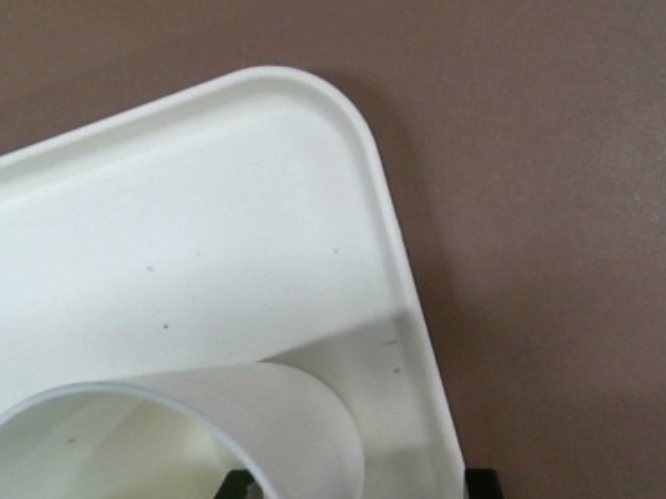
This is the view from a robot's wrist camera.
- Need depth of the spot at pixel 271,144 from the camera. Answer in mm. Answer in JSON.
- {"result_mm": 207}
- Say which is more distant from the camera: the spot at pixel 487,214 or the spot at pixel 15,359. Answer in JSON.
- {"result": "spot at pixel 15,359"}
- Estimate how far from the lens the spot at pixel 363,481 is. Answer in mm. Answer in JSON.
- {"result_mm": 201}
